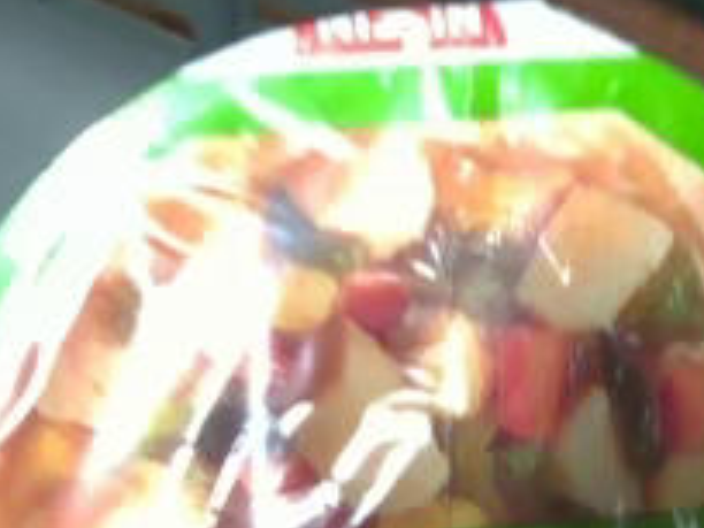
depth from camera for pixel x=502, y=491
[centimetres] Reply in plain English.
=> 8.3 centimeters or so.
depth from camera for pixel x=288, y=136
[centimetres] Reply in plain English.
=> 8.9 centimeters or so.
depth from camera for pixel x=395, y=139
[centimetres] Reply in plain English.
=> 8.9 centimeters or so.
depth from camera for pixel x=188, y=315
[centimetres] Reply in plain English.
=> 8.7 centimeters or so.
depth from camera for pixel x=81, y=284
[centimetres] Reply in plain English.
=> 8.9 centimeters or so.
